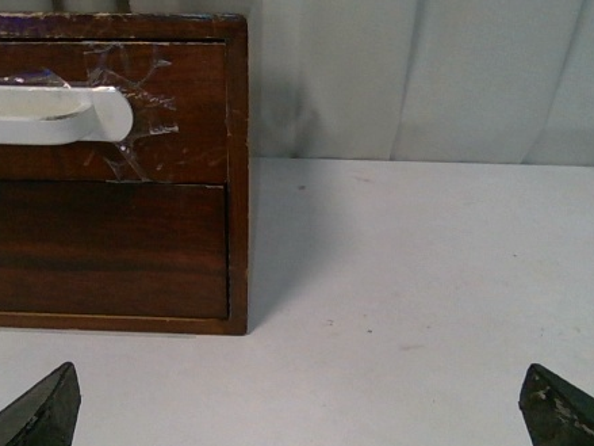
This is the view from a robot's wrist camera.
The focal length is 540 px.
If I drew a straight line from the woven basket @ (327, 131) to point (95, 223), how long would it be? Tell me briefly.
No woven basket in view, so I can't say.

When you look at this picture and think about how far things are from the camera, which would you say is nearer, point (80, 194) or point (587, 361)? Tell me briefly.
Comparing point (80, 194) with point (587, 361), the nearer to the camera is point (80, 194).

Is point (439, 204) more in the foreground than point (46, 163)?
no

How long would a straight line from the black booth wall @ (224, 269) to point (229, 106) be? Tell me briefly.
The camera can't see the black booth wall from here.

